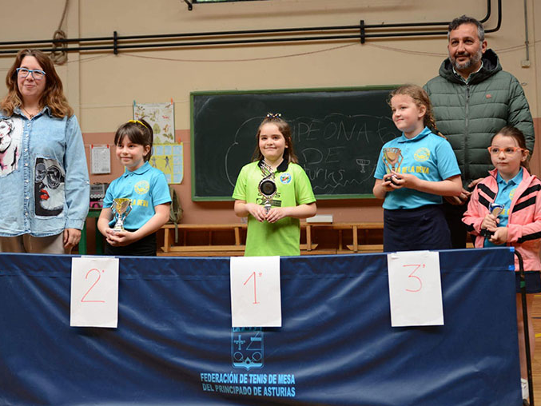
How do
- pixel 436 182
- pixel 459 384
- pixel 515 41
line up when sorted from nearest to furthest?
pixel 459 384 → pixel 436 182 → pixel 515 41

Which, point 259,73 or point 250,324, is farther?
point 259,73

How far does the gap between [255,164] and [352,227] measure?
3.24 meters

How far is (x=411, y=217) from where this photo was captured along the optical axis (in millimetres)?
2157

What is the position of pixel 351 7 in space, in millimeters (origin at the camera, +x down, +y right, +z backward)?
(-2348, 970, -5812)

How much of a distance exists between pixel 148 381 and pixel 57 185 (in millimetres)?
1093

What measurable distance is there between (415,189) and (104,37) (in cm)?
505

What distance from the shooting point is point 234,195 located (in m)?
2.42

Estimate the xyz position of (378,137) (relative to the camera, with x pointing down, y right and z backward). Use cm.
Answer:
(-79, 129, -578)

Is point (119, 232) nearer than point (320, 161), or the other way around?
point (119, 232)

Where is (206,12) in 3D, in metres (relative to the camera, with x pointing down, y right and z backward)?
(-2.35, -0.79, -5.95)

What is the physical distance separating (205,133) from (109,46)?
1.63m

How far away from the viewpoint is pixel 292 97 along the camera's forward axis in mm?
5830

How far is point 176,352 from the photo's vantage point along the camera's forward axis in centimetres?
177

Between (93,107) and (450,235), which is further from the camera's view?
(93,107)

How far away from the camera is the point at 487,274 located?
169cm

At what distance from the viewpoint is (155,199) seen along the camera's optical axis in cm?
235

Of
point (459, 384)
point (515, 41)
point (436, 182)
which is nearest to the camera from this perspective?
point (459, 384)

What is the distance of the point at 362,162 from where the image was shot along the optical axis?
581 cm

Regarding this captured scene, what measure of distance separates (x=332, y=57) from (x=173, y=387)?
4865mm

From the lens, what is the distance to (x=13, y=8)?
6.13 m

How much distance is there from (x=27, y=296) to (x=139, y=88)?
457cm

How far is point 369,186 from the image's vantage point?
5.77 meters
